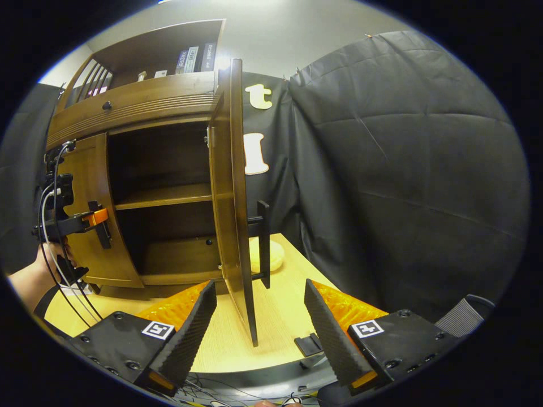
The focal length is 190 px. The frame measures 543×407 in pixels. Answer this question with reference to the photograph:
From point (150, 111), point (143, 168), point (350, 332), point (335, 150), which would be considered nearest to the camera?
point (350, 332)

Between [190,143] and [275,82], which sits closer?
[190,143]

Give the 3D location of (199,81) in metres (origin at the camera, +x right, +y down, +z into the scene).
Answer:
(-0.175, -0.357, 0.333)

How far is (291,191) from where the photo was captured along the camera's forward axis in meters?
1.34

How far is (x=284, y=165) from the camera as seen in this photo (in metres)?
1.29

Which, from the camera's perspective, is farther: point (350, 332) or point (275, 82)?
point (275, 82)

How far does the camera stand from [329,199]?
110.9cm

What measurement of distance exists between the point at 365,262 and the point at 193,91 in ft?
3.79

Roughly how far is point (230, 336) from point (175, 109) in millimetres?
706

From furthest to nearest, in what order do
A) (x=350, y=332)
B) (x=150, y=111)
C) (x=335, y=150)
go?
(x=335, y=150), (x=150, y=111), (x=350, y=332)

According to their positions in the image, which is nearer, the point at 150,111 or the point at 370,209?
the point at 150,111

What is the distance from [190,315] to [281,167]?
1.26m

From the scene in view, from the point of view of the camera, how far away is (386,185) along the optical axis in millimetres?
726

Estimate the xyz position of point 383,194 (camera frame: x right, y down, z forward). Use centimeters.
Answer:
(54.0, -5.1, 75.1)

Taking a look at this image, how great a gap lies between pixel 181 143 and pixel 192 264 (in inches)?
22.57

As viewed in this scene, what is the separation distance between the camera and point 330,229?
1.13 metres

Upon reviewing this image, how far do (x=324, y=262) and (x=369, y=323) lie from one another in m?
1.24

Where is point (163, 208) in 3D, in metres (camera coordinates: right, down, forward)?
(-0.504, 0.026, 0.739)

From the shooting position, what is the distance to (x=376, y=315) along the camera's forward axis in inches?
2.96

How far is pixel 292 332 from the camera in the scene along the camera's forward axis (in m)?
0.38

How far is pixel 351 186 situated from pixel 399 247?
0.46 metres

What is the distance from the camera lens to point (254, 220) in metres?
0.21

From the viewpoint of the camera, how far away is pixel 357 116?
74.8 centimetres
